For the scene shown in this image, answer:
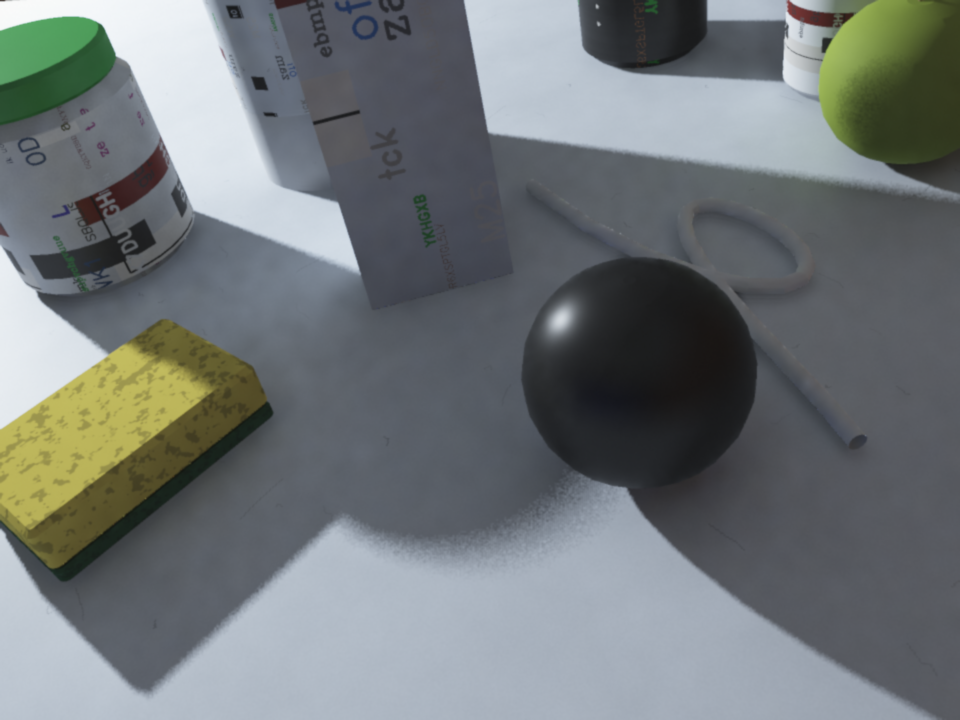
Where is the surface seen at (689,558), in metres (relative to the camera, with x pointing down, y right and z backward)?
(0.055, 0.058, -0.253)

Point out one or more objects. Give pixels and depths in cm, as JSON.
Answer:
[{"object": "ball", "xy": [639, 372], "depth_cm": 23.1}]

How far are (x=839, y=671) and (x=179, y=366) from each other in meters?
0.227

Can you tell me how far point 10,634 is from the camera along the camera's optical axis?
274 mm

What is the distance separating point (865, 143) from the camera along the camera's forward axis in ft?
1.184

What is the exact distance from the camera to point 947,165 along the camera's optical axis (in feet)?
1.221

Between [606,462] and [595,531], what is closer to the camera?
[606,462]

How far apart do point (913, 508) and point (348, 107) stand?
0.709 ft

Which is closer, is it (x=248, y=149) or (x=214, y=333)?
(x=214, y=333)

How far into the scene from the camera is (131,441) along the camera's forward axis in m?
0.292

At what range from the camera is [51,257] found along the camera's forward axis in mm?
390

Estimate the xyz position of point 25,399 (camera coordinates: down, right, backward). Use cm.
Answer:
(1.6, -18.0, -36.0)

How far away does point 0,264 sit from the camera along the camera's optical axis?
447 mm

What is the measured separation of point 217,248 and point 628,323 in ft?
0.824

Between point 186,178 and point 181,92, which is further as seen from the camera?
point 181,92

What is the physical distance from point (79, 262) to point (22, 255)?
0.025 metres

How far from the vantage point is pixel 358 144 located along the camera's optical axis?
12.57 inches

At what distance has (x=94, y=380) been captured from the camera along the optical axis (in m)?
0.320
